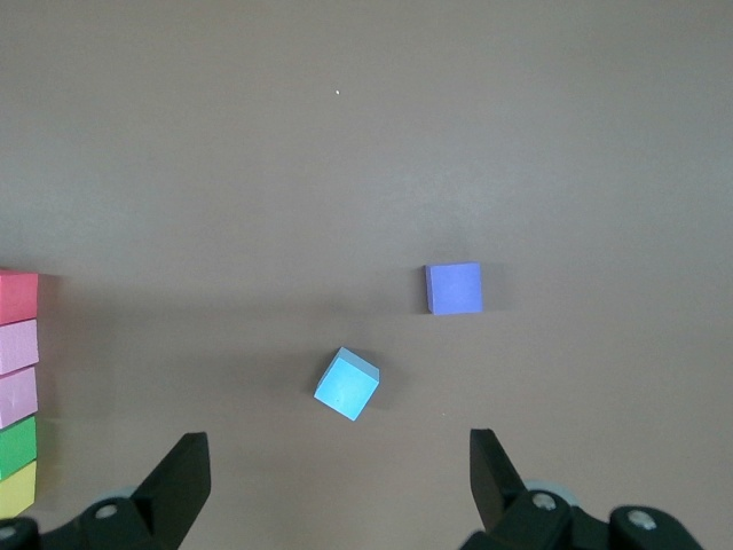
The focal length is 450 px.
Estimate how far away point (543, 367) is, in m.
0.599
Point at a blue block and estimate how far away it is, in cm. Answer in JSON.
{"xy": [349, 380], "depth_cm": 54.4}
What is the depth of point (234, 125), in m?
0.582
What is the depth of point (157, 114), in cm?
58.2
